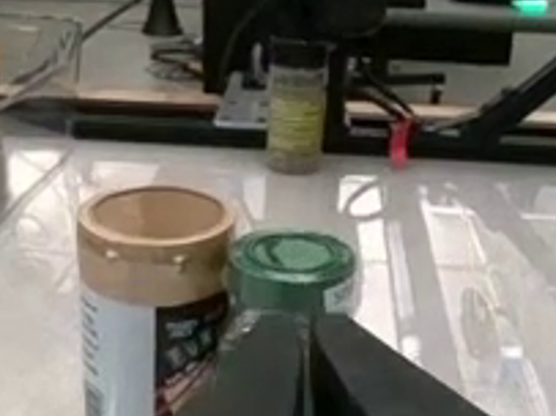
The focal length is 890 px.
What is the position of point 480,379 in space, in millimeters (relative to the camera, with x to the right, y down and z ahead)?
(100, 85, 450)

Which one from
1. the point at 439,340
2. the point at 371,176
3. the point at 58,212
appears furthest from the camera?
the point at 371,176

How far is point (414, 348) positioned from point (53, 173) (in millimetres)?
340

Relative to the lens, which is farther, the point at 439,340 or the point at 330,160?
the point at 330,160

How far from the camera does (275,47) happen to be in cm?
71.5

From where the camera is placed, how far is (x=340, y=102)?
2.470ft

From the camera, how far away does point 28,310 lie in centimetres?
48.8

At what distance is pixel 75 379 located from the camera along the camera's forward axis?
1.402ft

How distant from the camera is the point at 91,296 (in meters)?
0.308

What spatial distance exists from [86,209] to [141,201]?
24 millimetres

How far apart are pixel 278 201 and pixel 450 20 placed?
581mm

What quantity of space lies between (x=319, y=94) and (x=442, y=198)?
0.426ft

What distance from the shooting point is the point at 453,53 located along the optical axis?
116.7 centimetres

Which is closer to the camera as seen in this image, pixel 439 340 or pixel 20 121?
pixel 439 340

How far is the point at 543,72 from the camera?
0.763m

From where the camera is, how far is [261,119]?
2.548 ft

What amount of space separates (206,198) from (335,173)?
0.397 m

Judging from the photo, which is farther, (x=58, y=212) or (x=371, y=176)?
(x=371, y=176)

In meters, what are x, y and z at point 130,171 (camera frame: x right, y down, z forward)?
(-0.119, -0.029, 0.701)

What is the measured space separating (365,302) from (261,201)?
161 millimetres

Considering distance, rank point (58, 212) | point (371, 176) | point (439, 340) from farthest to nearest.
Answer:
point (371, 176) > point (58, 212) > point (439, 340)

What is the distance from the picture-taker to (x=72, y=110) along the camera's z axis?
743 mm

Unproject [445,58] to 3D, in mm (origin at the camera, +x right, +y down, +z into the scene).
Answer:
(214, -194, 1163)
